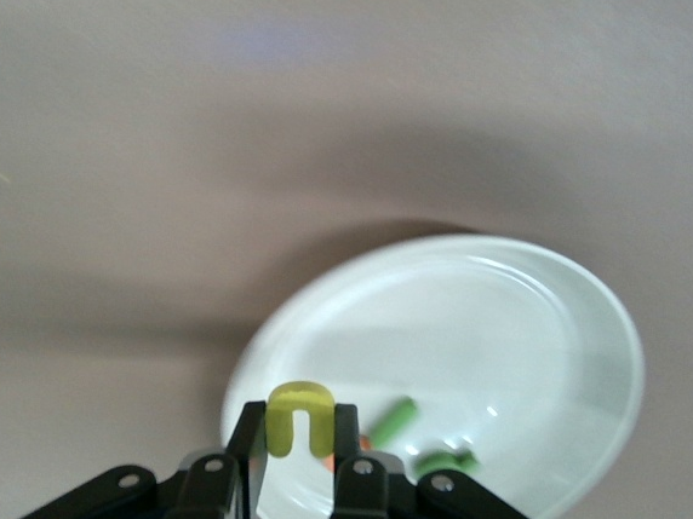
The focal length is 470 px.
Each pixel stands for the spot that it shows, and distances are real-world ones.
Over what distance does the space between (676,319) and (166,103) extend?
264 mm

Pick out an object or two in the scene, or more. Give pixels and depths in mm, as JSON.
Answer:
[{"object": "beige plate", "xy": [549, 333], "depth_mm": 230}]

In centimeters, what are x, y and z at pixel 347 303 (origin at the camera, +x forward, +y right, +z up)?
(20.8, 0.0, -1.9)

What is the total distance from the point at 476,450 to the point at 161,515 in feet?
0.652

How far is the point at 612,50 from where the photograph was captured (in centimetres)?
18.5

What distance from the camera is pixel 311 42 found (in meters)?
0.170

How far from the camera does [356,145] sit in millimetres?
187

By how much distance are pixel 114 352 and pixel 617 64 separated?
0.246 meters

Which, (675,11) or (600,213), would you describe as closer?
(675,11)

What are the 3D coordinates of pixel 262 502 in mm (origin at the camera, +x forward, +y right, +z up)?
(234, -43, -123)

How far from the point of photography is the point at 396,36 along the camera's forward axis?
17.3 centimetres

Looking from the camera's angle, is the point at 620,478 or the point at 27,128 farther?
the point at 620,478

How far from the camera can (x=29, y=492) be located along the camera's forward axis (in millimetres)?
239

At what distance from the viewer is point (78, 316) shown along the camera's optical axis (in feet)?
0.660

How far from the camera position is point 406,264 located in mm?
199

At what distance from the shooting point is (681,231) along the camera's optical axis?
8.78 inches

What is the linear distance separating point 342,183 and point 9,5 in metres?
0.129

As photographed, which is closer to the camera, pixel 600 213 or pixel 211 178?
pixel 211 178
